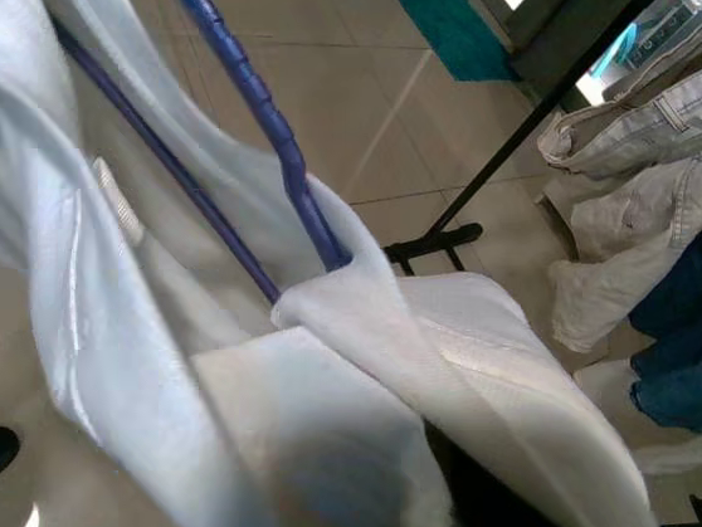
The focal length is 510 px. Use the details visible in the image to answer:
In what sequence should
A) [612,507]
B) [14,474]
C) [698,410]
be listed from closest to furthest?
[612,507]
[698,410]
[14,474]

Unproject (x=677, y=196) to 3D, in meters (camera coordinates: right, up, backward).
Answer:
(0.360, 0.073, -0.545)

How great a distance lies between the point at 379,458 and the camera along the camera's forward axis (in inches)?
3.59

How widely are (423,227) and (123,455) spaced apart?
1100mm

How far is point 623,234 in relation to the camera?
2.039 ft

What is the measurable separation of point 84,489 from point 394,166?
0.885m

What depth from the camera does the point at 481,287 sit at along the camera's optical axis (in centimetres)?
12.3

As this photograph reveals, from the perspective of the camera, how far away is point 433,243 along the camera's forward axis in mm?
1127

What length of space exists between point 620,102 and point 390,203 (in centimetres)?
58.5

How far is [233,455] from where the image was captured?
9.0cm

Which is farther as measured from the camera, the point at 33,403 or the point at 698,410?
the point at 33,403

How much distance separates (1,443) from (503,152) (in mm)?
891

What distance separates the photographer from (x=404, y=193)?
1.194 meters

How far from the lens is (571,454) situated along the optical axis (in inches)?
3.26

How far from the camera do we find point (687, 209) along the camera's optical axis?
534 millimetres

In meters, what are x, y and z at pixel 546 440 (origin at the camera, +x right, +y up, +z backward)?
(0.032, -0.029, -0.083)

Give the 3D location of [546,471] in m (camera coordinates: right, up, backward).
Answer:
(0.032, -0.034, -0.083)

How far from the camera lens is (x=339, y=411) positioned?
3.51 inches

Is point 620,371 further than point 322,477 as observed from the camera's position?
Yes

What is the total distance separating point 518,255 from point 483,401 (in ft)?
3.959

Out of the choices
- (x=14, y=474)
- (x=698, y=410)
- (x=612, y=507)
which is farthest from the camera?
(x=14, y=474)

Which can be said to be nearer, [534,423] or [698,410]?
[534,423]

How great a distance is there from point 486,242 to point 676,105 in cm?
68.7
